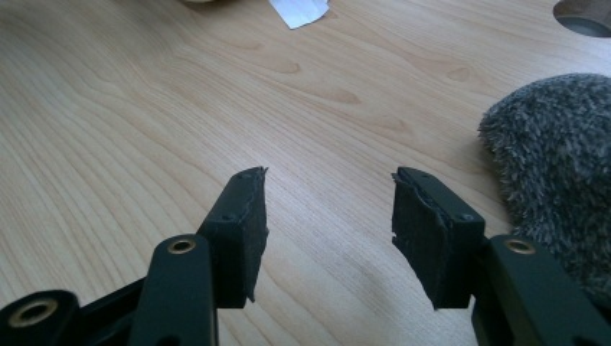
Input: Which is closer: the spot at pixel (x=538, y=222), the spot at pixel (x=136, y=118)?
Output: spot at pixel (x=538, y=222)
Input: How far into the scene is the spot at pixel (x=336, y=56), counting from the camera in m? Digits only.
Output: 0.222
Input: Tell me if the spot at pixel (x=567, y=225) is nearer to the camera than 0.2 m. Yes or no?
Output: Yes
Input: How far is the spot at pixel (x=567, y=225) from the spot at pixel (x=538, y=222) in m? Digits only.
Output: 0.010
Input: distance from the spot at pixel (x=136, y=118) to the spot at pixel (x=336, y=56) in m? Digits only.
Output: 0.144
Input: Along the viewing direction, how far away is the spot at pixel (x=494, y=229) in m? Digits only.
Output: 0.148
Input: Which is farther from the spot the photo was taken from, the spot at pixel (x=139, y=150) or the spot at pixel (x=180, y=15)?
Output: spot at pixel (x=180, y=15)
Input: Estimate how far the spot at pixel (x=180, y=15) lies from the spot at pixel (x=139, y=150) in the physical scene. [m] Digits only.
Output: 0.144
